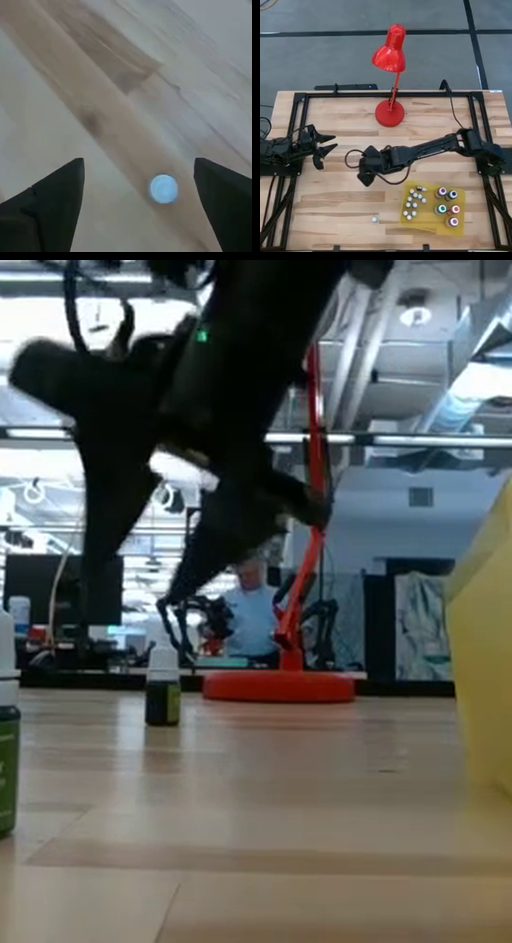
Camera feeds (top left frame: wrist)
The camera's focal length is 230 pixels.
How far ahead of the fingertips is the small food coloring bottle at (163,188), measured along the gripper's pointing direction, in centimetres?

I'd say 1.8 cm.

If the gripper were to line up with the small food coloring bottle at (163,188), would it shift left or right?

Right, judging by the image.

